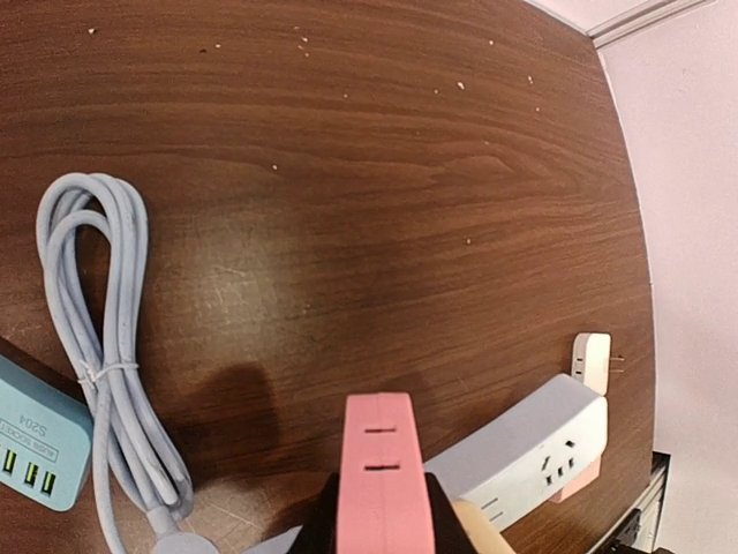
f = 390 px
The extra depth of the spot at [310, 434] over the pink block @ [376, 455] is 127 millimeters.
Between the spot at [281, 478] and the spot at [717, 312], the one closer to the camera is the spot at [281, 478].
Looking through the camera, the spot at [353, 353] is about 232 millimeters away.
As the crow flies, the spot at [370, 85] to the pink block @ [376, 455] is 244 millimeters.
